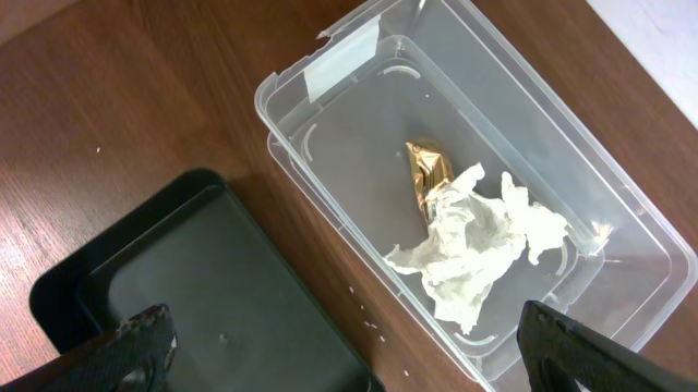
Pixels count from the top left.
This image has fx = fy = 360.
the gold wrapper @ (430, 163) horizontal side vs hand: right
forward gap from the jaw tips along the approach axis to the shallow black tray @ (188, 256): 0.205 m
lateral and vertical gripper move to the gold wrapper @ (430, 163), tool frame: right 0.075 m, down 0.046 m
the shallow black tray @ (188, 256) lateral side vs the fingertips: left
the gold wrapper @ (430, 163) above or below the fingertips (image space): above
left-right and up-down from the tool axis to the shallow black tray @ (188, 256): left 0.154 m, down 0.127 m
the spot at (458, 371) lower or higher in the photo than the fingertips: lower
